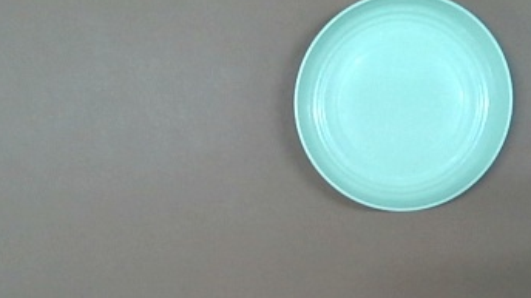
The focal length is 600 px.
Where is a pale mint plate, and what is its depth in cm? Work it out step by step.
Location: (403, 87)
Edge pixels: (295, 101), (511, 101)
Size in the image = 511 − 295 = 216 px
Real size ≈ 20.0 cm
Depth = focal length × real size ÷ size in the image = 600 × 20.0 ÷ 216 = 55.6 cm
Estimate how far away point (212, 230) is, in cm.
60.1
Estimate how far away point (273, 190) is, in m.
0.593
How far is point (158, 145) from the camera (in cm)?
59.2
